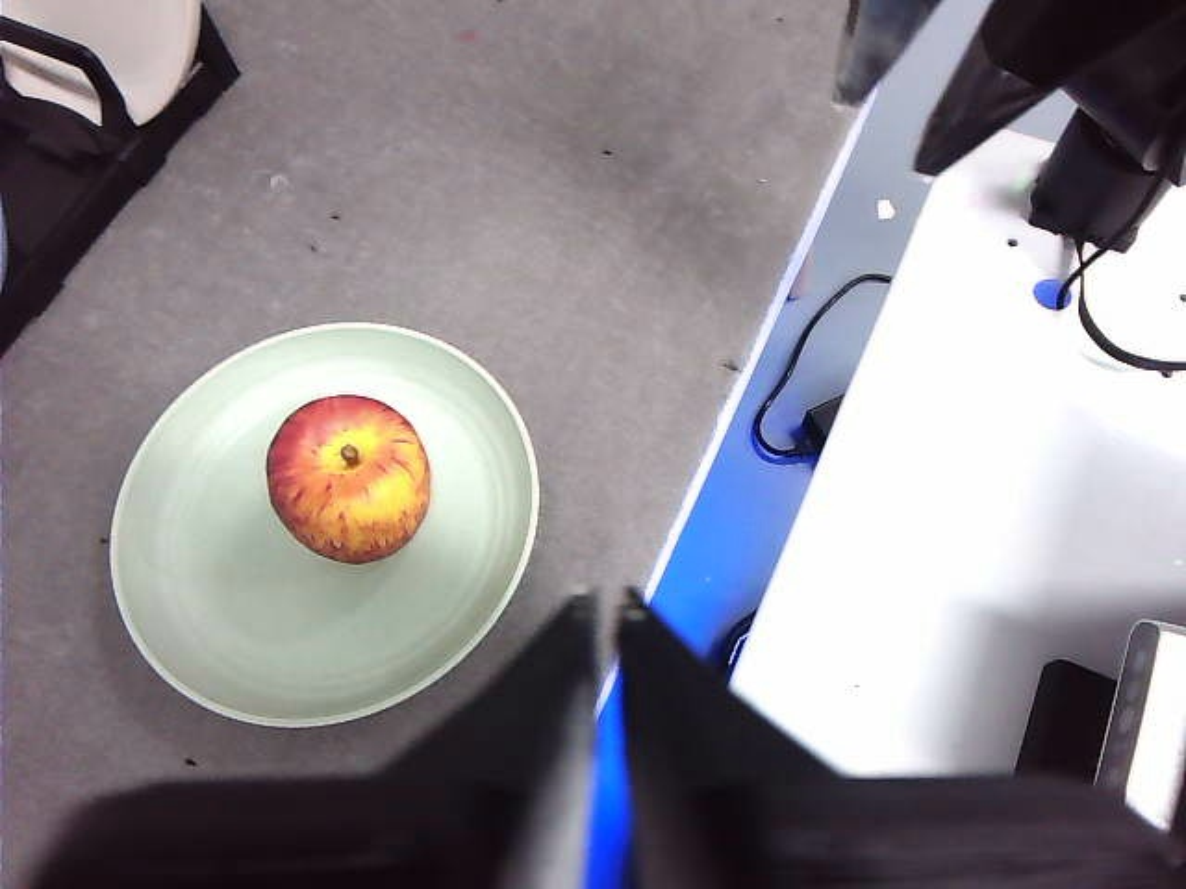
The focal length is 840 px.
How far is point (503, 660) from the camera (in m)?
0.391
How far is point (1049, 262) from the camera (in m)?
0.453
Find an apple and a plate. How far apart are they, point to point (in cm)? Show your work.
Apple: pixel (347, 462), depth ~ 37.2 cm
Plate: pixel (273, 634), depth ~ 39.5 cm
Offset in the image plane ~ 9.1 cm
Depth offset = 39.5 - 37.2 = 2.3 cm
Straight-line distance = sqrt(offset in the image plane**2 + depth offset**2) = sqrt(9.1**2 + 2.3**2) = 9.4 cm
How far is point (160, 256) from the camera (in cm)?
48.2
